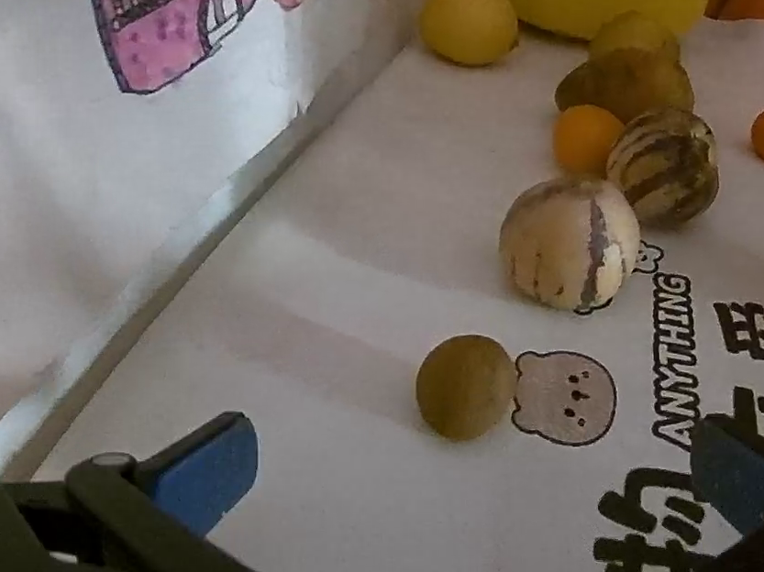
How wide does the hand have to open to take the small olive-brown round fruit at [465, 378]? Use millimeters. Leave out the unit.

29

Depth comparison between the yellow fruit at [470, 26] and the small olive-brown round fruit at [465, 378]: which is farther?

yellow fruit

